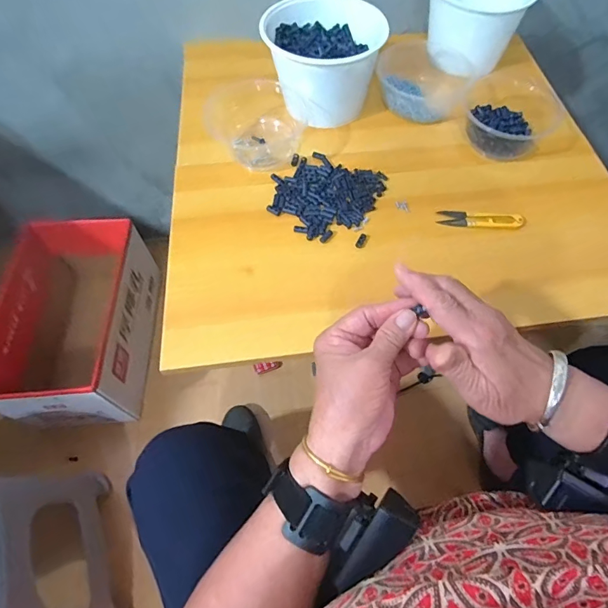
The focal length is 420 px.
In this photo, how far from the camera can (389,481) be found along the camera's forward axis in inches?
31.57

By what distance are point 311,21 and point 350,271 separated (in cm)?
37.8

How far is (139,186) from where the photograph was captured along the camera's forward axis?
0.959m

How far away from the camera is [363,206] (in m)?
0.516

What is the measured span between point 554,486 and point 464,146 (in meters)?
0.442

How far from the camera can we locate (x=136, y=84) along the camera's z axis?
29.68 inches

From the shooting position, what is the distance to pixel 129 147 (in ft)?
2.858

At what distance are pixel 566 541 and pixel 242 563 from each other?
198 millimetres

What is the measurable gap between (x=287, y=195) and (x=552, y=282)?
0.336 metres

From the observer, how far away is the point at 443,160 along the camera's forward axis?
1.789ft

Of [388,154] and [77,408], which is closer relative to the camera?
[388,154]

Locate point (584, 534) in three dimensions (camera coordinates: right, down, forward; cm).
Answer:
(16.6, 13.5, 23.5)

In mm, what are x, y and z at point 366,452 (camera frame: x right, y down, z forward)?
(44, 101, 284)

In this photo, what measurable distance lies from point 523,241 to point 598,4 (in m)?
0.511

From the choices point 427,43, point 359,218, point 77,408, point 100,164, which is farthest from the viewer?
point 100,164

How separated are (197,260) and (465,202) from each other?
1.107 feet

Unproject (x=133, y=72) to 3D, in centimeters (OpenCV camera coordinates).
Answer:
(-28.8, -40.0, 73.3)

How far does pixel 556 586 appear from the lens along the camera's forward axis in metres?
0.207

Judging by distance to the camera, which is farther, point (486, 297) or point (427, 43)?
point (427, 43)

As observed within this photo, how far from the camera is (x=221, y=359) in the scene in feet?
1.437

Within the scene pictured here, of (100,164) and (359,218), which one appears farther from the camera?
(100,164)

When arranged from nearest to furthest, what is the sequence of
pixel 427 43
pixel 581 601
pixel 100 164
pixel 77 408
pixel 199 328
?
pixel 581 601, pixel 199 328, pixel 427 43, pixel 77 408, pixel 100 164

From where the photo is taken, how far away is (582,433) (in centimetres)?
27.0
